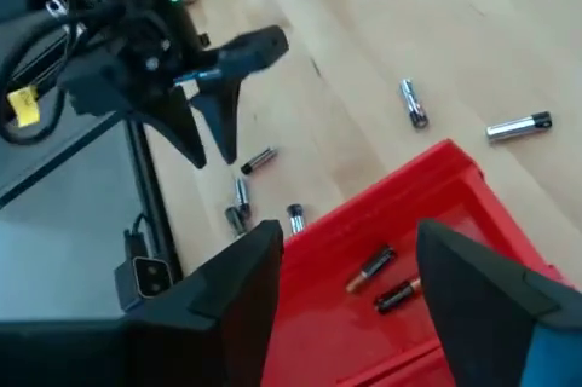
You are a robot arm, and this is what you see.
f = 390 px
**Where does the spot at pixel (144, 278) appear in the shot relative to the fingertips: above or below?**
In the shot, the spot at pixel (144, 278) is below the fingertips.

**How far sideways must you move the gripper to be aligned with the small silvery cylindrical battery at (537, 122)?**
16.8 cm right, more or less.

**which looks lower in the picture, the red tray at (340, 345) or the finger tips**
The red tray at (340, 345) is lower in the picture.

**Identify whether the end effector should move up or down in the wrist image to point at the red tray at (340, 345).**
Down, toward the red tray.

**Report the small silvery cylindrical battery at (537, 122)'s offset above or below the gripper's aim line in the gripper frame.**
Move 2.2 cm down.

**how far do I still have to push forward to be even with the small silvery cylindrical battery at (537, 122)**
About 21.4 cm, forward only.

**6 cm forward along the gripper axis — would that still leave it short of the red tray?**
Yep

